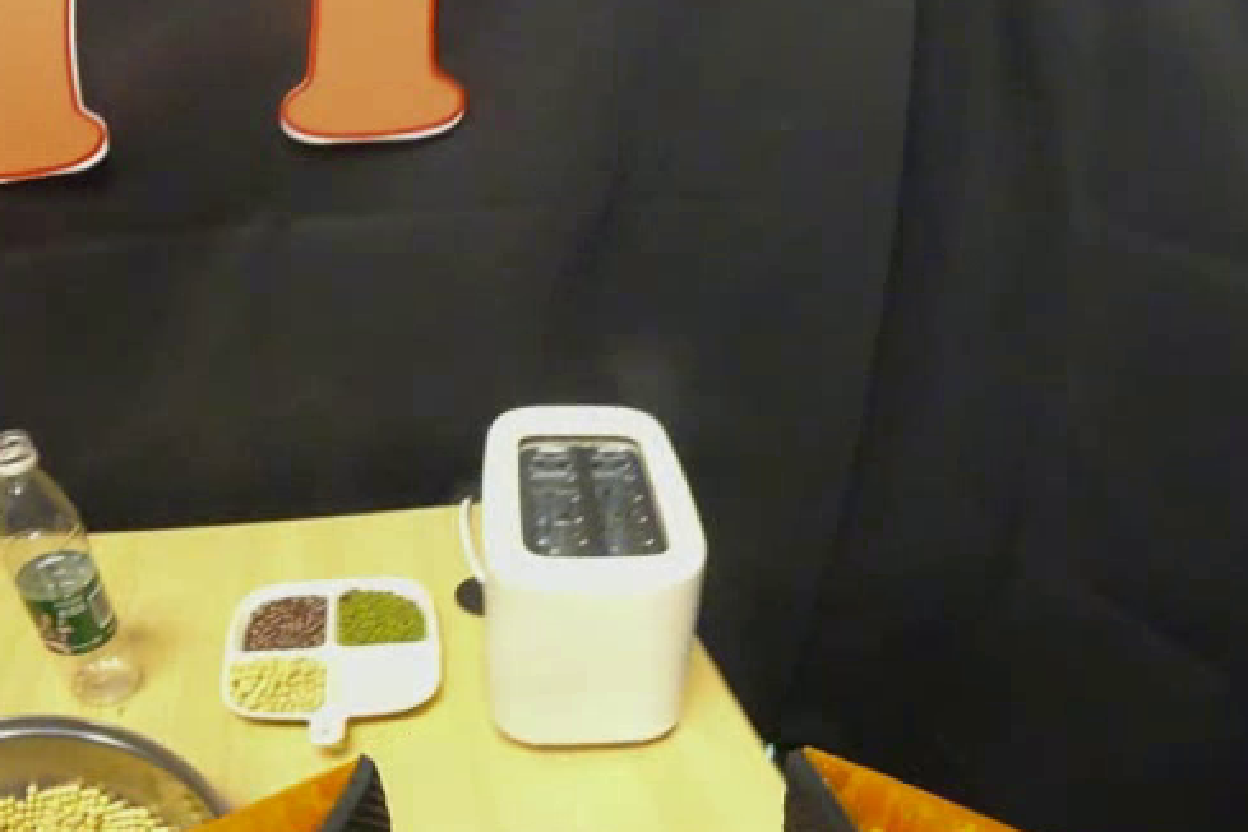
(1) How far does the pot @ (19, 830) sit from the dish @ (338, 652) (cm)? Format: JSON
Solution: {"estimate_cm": 27.4}
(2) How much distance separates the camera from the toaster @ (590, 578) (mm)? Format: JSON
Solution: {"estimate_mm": 408}
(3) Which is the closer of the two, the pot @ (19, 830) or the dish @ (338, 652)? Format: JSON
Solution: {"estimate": "pot"}
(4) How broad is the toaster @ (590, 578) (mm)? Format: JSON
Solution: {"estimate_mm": 117}
